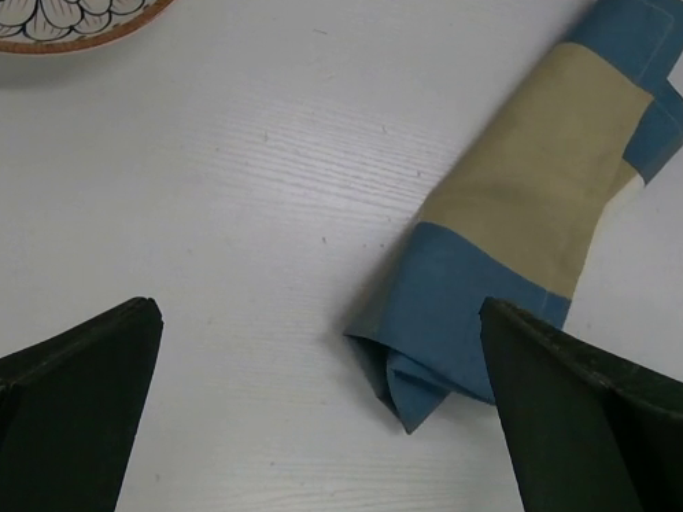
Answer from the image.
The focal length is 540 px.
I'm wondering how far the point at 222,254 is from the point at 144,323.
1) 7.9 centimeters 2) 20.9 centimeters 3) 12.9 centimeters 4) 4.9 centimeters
2
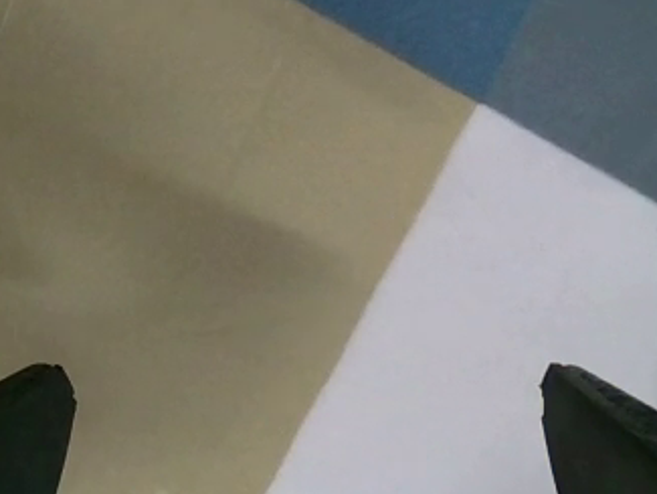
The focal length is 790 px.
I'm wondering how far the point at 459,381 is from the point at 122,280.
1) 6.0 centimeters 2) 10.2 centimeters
2
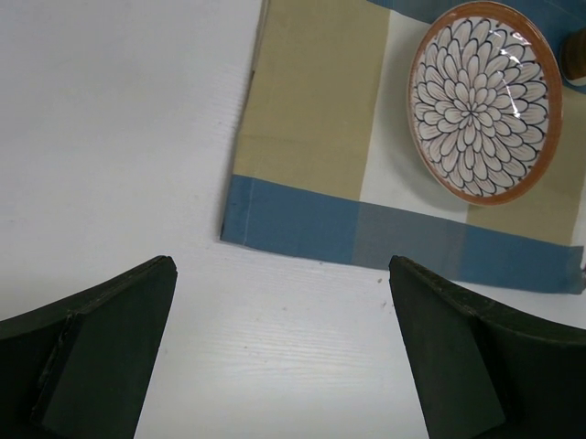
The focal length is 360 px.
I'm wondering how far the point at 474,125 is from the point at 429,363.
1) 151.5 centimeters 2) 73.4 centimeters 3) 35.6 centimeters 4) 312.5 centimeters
3
